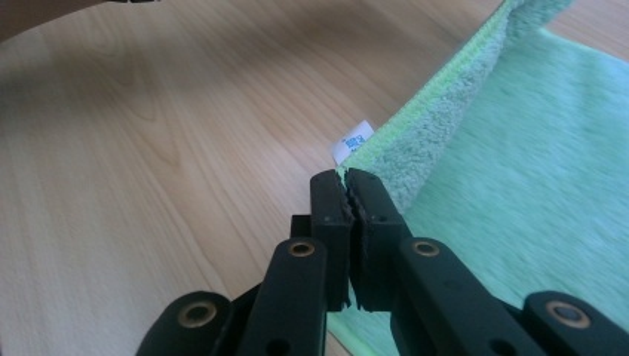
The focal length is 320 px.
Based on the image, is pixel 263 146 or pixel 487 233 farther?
pixel 263 146

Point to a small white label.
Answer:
(352, 141)

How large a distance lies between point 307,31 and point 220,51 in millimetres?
65

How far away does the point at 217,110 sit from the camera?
201 millimetres

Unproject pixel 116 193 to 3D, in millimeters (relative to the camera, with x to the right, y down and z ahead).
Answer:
(-107, 9, 173)

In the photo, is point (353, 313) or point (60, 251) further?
point (60, 251)

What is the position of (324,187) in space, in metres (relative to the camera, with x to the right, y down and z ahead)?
(0.003, 0.003, 0.094)

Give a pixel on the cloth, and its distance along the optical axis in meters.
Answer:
[447, 104], 0.165 meters

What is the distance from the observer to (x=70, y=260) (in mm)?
155

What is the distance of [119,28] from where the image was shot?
0.810ft

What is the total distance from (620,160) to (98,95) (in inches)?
12.37

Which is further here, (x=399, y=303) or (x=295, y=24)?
(x=295, y=24)

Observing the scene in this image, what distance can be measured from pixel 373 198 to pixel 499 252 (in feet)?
0.335

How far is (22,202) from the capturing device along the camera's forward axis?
0.172m

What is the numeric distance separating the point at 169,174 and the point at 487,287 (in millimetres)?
168

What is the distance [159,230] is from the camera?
0.162m

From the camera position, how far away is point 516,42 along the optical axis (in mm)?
220

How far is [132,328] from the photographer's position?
0.139 metres

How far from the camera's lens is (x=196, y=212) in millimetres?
166
